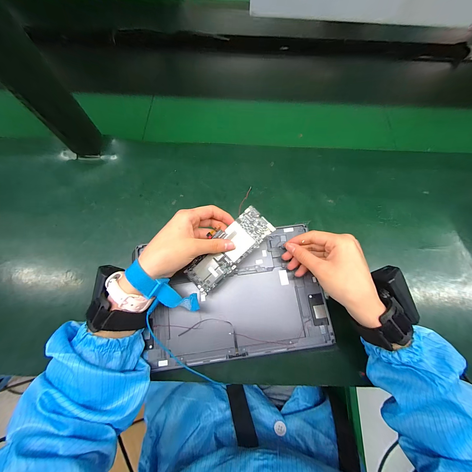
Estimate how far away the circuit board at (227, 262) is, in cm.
26.7
